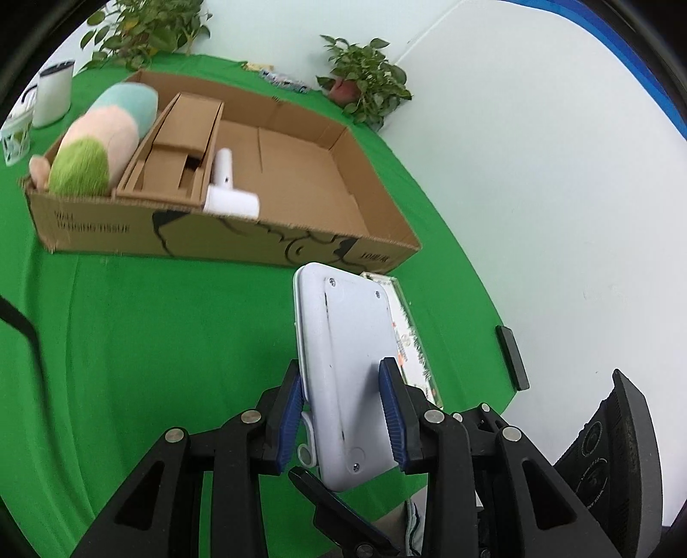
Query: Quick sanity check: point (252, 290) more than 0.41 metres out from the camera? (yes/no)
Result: No.
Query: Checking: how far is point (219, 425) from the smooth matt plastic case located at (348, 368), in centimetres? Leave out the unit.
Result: 14.5
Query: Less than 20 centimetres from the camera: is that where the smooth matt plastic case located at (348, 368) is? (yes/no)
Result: Yes.
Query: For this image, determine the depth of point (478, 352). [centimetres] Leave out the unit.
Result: 51.3
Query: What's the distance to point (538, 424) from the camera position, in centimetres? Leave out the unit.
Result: 61.3
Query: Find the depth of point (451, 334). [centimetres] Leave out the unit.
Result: 47.6
